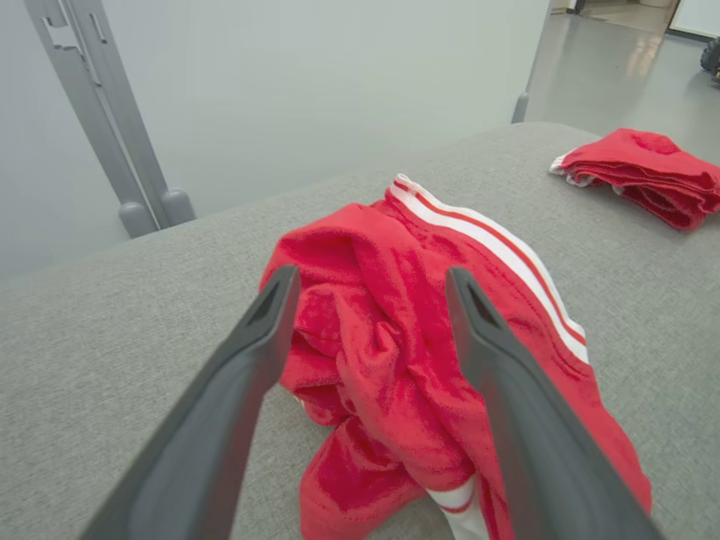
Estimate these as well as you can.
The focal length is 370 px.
Input: Give me the range from the camera to the point at (1, 31).
Options: 15 inches | 5 inches | 9 inches | 26 inches
Output: 15 inches
Input: Is the point at (343, 314) nearer than 3.4 inches to the camera or not?
Options: Yes | No
Output: No
Input: Is the point at (346, 168) nearer the camera than the point at (517, 476), or is it the reverse?
Options: the point at (346, 168) | the point at (517, 476)
Output: the point at (517, 476)
Input: From the camera, how far is the point at (596, 322)?
Options: 20 inches | 10 inches | 14 inches | 29 inches
Output: 10 inches
Input: Work out how far the point at (7, 460) is from the camera's viewpoint.
Options: 7 inches | 3 inches
Output: 7 inches
Input: Estimate depth: the point at (153, 25).
Options: 18 inches | 9 inches
Output: 18 inches
Input: distance the point at (7, 460) and the point at (343, 314)
Options: 16 inches | 8 inches
Output: 8 inches
